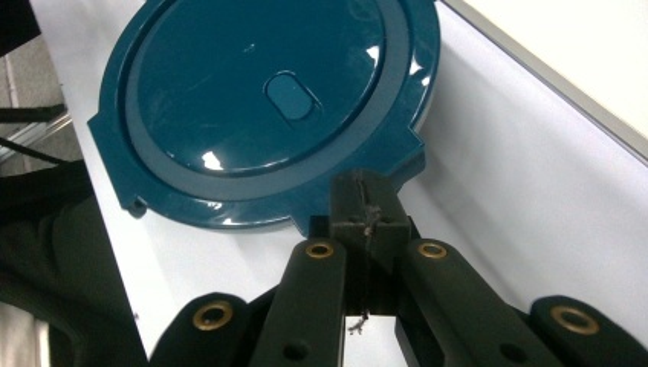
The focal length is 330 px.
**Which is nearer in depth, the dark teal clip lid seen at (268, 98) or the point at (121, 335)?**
The dark teal clip lid seen at (268, 98) is nearer the lens.

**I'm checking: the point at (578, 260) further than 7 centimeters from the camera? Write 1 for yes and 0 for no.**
1

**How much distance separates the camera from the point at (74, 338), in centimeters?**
Roughly 22.4 centimeters.

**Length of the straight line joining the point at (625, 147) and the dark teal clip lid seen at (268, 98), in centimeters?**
They're about 16.5 centimeters apart.

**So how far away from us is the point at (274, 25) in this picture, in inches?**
That's 5.2 inches.

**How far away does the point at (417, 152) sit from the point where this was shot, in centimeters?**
It's roughly 9.8 centimeters from the lens.

